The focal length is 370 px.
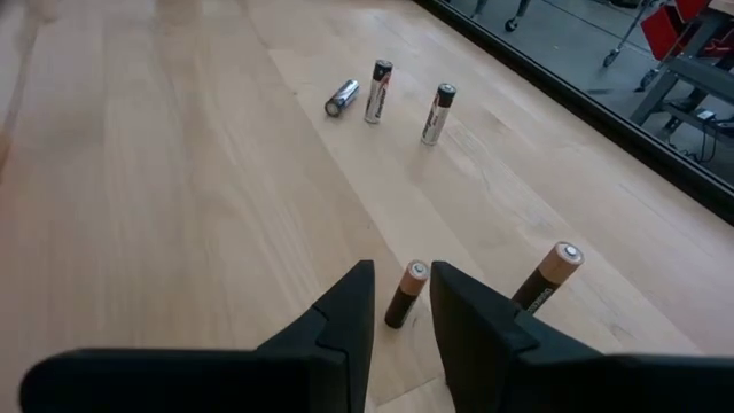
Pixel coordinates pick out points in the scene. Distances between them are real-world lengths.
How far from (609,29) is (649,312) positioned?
4.350m

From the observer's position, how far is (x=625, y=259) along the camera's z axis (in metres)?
0.247

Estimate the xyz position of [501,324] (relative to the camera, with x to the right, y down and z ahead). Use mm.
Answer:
(24, 21, 69)

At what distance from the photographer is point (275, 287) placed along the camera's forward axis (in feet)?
0.592

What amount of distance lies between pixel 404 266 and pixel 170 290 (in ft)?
0.379

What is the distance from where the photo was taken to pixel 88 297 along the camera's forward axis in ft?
0.522

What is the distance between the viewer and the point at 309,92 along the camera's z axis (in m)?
0.320

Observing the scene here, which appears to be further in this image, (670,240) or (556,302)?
(670,240)

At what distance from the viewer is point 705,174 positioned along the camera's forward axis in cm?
32.0

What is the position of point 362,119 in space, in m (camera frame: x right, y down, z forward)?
(-0.006, -0.074, 0.306)

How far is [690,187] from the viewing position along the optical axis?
32.4cm

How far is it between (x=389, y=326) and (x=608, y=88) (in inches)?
127.08

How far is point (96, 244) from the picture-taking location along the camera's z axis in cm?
17.8

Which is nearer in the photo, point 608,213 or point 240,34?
point 608,213

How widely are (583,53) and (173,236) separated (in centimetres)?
382.1

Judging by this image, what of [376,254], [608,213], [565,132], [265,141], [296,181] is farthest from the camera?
[565,132]

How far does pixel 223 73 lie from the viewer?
31.4cm
